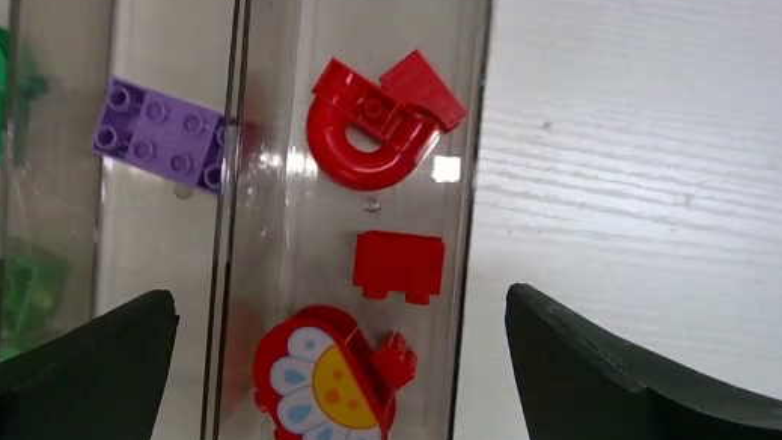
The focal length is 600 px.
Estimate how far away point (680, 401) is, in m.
0.075
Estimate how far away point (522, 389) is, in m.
0.135
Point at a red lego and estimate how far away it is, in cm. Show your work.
Position in the image: (392, 262)
Edges: (354, 262), (442, 272)
Size in pixels = √((442 - 354)² + (272 - 262)²) = 89 px
Real size ≈ 3.4 cm
Depth = focal length · real size / size in pixels = 600 · 3.4 / 89 = 22.9 cm
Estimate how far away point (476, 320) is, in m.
0.245
